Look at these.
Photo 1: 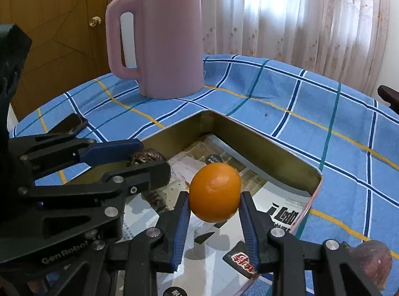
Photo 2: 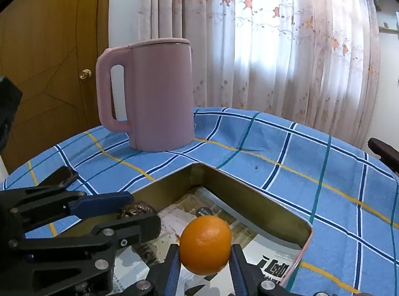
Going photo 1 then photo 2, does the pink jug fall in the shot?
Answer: yes
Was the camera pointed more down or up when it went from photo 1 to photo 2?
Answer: up
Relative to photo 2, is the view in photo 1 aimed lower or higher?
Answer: lower
